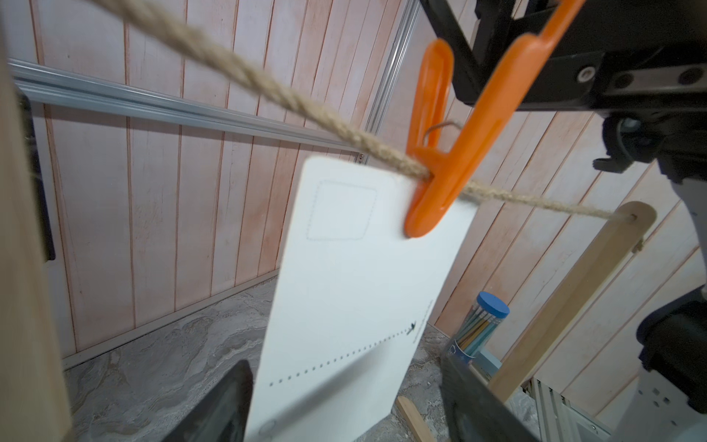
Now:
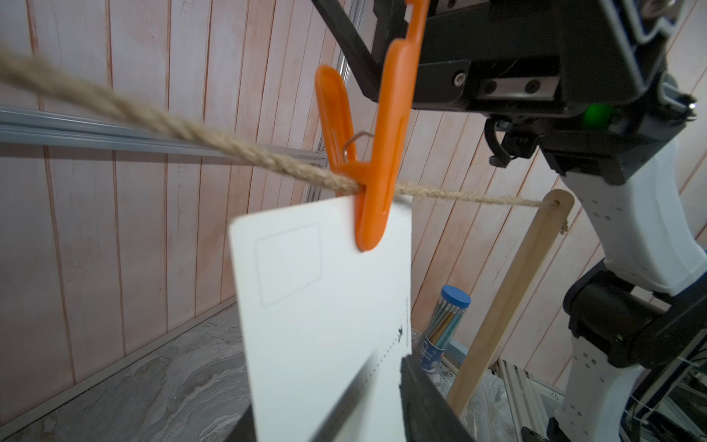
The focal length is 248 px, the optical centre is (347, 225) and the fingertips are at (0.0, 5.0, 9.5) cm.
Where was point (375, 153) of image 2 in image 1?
[457, 145]
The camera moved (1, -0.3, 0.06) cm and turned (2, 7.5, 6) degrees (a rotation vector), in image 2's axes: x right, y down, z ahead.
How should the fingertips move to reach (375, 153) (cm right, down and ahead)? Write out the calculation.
Same point in image 1: (457, 145)
Lens distortion: small
Without the rotation = (457, 145) rotated by (-2, -7.5, -6) degrees = (411, 149)
Shift in x = 411 − 375 = 36 px
Pixels from centre = 411 − 347 = 64 px
Depth = (focal length × move right − pixels from centre × move ahead) / shift = (248 × 1 − 64 × 0.06) / 36 = (248 − 3.84) / 36 = 244.16 / 36 = 6.8 cm
Right of the camera = (x − centre x) × depth / focal length = (375 − 347) × 6.8 / 248 = 0.8 cm
Down from the camera = (y − centre y) × depth / focal length = (153 − 225) × 6.8 / 248 = -2.0 cm
From the fingertips = (right, down, depth) − fingertips = (0.8, -2.0, 6.8) − (0.0, 5.0, 9.5) = (0.8, -7.0, -2.7) cm
Between the fingers? no
